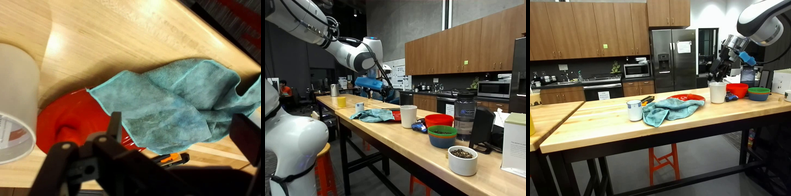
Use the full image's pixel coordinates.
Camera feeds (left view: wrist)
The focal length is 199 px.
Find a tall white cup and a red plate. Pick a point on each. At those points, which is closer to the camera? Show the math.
Tall white cup: pixel (0, 79), depth ≈ 20.3 cm
Red plate: pixel (94, 109), depth ≈ 37.0 cm
Depths: 20.3 < 37.0
Closer: tall white cup
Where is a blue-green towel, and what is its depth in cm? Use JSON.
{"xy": [166, 109], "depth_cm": 35.7}
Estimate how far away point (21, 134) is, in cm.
23.9
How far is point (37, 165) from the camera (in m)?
0.479
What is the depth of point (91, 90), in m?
0.294
